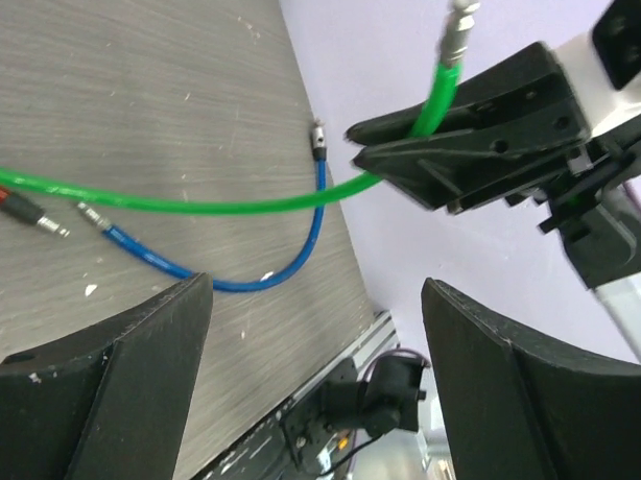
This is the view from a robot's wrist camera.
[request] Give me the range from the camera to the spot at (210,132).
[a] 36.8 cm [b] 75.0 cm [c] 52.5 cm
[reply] [c] 52.5 cm
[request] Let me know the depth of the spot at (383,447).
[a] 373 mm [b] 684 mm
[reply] [b] 684 mm
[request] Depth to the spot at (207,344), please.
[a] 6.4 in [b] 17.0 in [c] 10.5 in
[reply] [b] 17.0 in
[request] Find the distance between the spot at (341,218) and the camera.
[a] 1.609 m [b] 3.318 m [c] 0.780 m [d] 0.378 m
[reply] [c] 0.780 m
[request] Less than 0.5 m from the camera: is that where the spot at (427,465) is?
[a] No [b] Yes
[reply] [a] No
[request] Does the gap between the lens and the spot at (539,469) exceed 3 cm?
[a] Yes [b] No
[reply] [a] Yes
